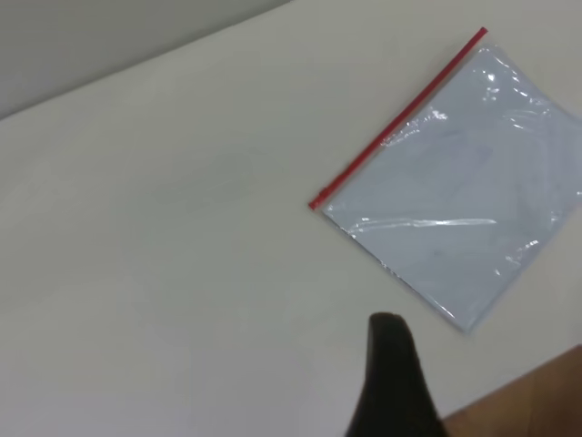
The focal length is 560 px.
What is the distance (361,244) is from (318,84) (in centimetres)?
23.6

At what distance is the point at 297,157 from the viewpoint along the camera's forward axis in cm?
71.1

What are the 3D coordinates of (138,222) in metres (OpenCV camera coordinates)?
(-0.193, -0.003, 0.682)

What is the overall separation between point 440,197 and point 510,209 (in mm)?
84

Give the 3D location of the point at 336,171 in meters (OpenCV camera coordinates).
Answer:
(0.049, -0.068, 0.703)

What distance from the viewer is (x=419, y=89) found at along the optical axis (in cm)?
74.8

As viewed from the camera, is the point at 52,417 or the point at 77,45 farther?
the point at 77,45

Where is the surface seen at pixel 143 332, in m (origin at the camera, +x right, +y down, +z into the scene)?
(-0.174, 0.122, 0.632)

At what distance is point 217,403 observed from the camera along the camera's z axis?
603 mm

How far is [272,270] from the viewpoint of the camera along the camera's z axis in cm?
65.7

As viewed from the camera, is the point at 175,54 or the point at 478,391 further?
the point at 175,54

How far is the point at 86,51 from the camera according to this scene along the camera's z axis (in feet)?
2.462

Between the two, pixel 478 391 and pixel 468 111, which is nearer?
pixel 478 391

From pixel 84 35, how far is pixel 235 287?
0.387m

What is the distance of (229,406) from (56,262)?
26.7 centimetres

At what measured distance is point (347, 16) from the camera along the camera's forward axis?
79.8cm

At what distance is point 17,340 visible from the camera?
0.631 meters

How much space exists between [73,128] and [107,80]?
0.272 ft

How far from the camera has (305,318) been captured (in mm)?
636

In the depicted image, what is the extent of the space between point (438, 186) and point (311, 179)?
0.158 meters

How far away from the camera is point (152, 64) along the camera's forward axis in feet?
2.525
